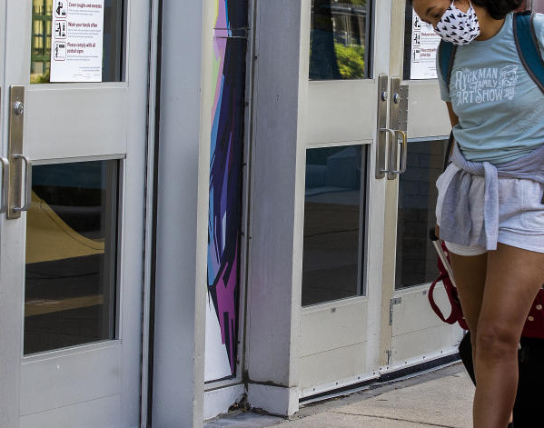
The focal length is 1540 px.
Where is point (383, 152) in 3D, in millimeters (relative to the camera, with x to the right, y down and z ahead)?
(489, -271, 6761)

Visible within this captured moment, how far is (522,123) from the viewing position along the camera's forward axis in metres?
4.72

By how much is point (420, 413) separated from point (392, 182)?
110 cm

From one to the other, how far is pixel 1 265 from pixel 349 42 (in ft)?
7.31

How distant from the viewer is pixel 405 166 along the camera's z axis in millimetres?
6939

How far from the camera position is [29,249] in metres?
5.08

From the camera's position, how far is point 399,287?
706 centimetres

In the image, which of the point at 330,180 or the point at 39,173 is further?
the point at 330,180

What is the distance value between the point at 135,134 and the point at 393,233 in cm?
180

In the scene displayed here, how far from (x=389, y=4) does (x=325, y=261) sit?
1175 mm

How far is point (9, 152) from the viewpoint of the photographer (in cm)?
493

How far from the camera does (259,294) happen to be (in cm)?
617

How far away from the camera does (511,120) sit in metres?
4.73

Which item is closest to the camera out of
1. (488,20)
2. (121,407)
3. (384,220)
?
(488,20)

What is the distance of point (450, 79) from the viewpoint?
4.86 meters

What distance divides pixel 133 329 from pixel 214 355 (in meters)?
0.61

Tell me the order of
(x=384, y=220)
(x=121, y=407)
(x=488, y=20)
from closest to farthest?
(x=488, y=20)
(x=121, y=407)
(x=384, y=220)

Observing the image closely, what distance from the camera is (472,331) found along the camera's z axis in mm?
4975

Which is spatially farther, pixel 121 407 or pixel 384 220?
pixel 384 220

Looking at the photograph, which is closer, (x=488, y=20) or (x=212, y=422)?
(x=488, y=20)

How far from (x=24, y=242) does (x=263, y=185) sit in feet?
4.47

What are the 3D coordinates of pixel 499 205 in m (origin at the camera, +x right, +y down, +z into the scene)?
(0.69, -0.03, 4.69)

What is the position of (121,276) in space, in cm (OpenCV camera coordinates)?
(-54, 22, 548)
